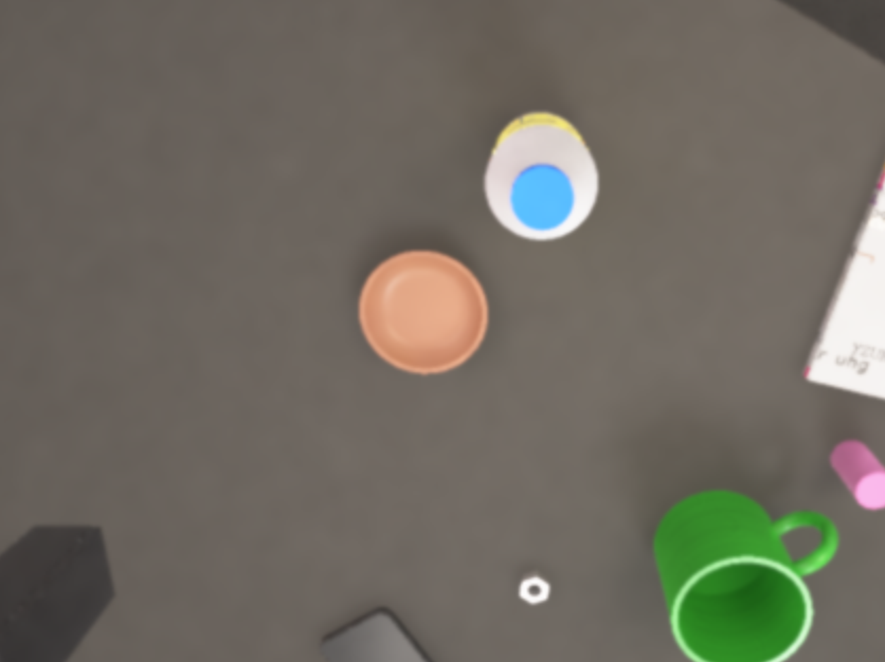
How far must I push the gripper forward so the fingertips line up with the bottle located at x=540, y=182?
29.6 centimetres
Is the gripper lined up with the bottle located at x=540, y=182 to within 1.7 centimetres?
yes
